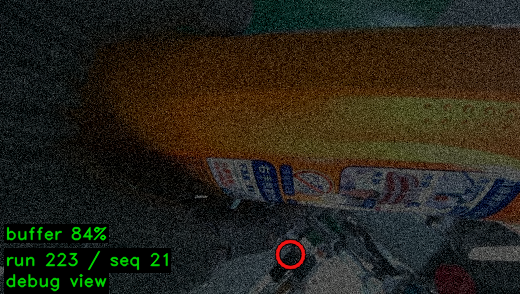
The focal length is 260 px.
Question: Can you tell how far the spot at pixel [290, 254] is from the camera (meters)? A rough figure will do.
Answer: 2.3

